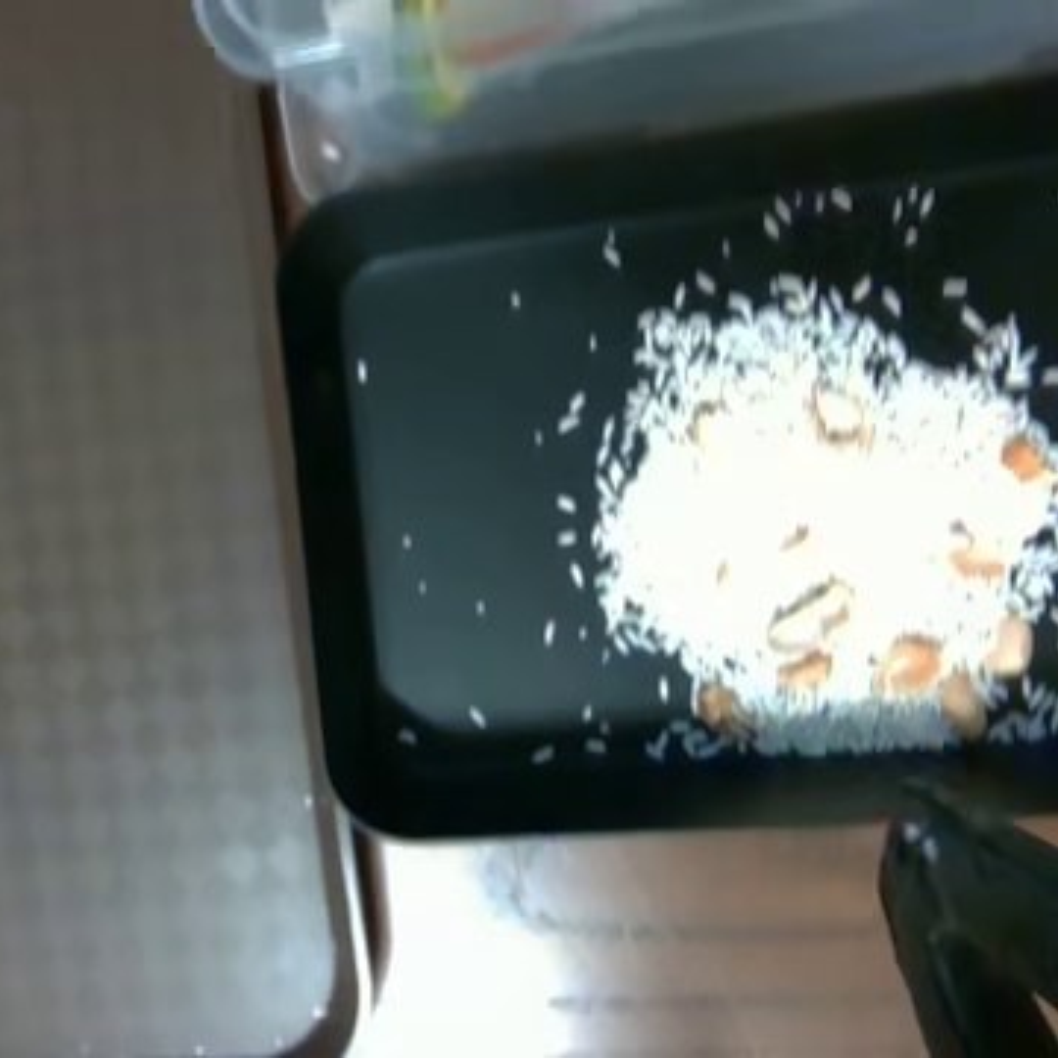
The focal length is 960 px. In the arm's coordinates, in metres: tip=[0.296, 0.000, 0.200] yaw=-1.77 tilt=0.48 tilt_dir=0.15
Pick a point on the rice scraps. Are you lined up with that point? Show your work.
Rice scraps: at (844, 545)
Going straight down, the gripper lands at: (514, 651)
Gap right in the picture ≈ 0.096 m
Gap up in the picture ≈ 0.034 m
Picture right, in the arm's axes = (cos(yaw), sin(yaw)) = (cos(-1.77), sin(-1.77)) = (-0.198, -0.980)
Picture up, in the arm's axes = (-sin(yaw), cos(yaw)) = (0.980, -0.198)
Move = gap right × picture right + gap up × picture up = 0.096 × (-0.198, -0.980) + 0.034 × (0.980, -0.198) = (0.014, -0.101) m
Target = tip + move = (0.296, 0.000) + (0.014, -0.101) = (0.310, -0.101) m
Length of the move = √(0.014² + (-0.101)²) = 0.102 m
Lined up (within 0.02 m)? 0.102 ≥ 0.02, so no
